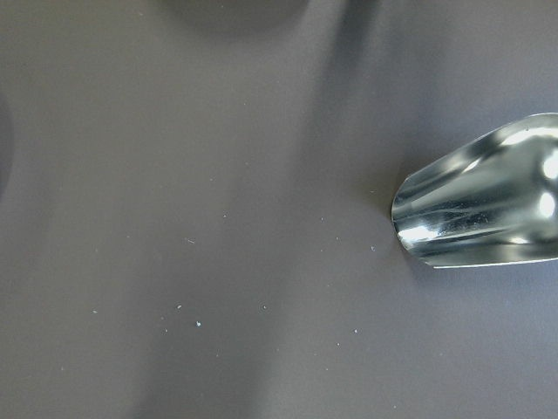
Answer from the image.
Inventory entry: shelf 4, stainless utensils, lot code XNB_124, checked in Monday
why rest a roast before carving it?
So it keeps more juice
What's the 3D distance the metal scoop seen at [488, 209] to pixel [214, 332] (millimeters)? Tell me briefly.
Just about 222 mm.
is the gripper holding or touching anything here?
Can't tell, since no gripper fingers are clearly visible in the photo.
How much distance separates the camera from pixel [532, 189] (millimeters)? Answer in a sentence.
Pixel [532, 189] sits about 284 mm away.
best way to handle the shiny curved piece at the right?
Gently, avoiding its thin edge
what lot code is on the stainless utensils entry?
The lot code is XNB_124.
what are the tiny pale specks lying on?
A plain grey surface
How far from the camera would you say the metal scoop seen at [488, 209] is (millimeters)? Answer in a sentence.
The depth is 291 mm.
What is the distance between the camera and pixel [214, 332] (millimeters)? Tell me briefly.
307 mm.
